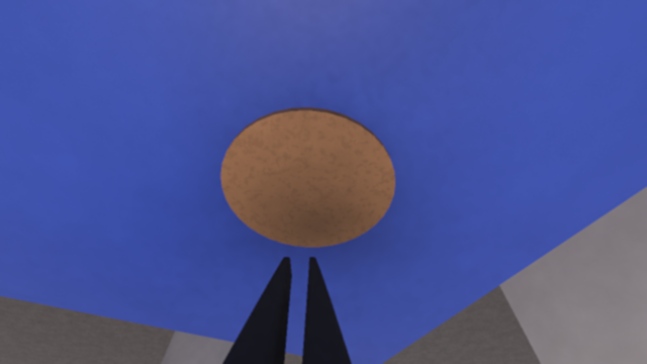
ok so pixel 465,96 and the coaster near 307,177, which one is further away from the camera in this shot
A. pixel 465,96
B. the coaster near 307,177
B. the coaster near 307,177
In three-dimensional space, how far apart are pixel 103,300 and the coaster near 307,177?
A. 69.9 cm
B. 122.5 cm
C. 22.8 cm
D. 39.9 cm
C. 22.8 cm
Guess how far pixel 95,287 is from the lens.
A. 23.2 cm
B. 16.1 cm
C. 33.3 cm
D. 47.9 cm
A. 23.2 cm
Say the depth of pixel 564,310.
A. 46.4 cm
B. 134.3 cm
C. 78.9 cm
A. 46.4 cm
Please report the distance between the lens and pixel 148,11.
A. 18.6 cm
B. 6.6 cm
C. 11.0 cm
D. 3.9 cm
C. 11.0 cm
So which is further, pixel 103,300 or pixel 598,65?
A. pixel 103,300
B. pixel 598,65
A. pixel 103,300
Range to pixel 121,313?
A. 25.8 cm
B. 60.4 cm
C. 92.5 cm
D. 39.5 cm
A. 25.8 cm
